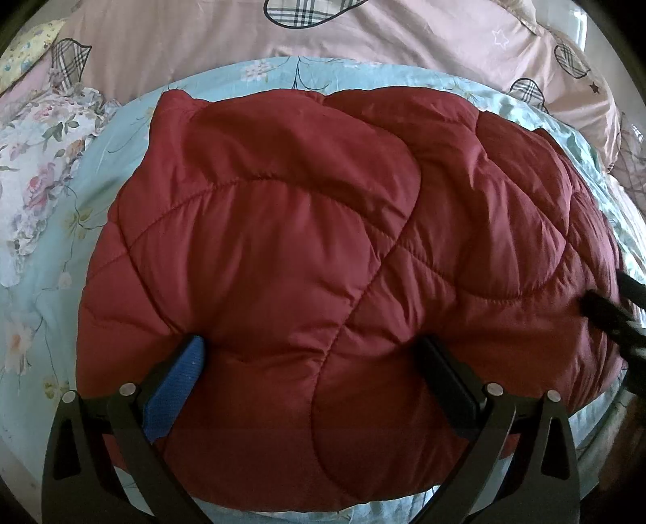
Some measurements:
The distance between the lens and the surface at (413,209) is 0.103 meters.
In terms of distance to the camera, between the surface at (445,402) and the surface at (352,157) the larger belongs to the surface at (352,157).
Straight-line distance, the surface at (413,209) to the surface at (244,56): 0.444 meters.
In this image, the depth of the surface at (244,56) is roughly 0.318 meters.
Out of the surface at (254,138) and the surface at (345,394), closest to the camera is the surface at (345,394).
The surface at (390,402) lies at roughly 0.087 meters from the camera.
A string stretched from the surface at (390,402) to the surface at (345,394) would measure 0.019 meters.
